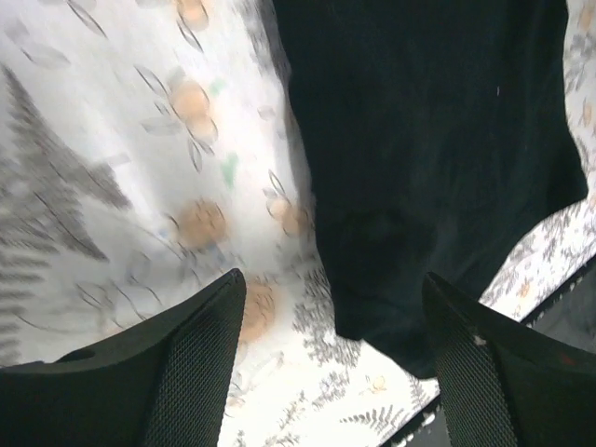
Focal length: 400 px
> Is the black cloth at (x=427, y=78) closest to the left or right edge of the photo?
right
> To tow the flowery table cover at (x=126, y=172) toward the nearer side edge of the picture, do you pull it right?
no
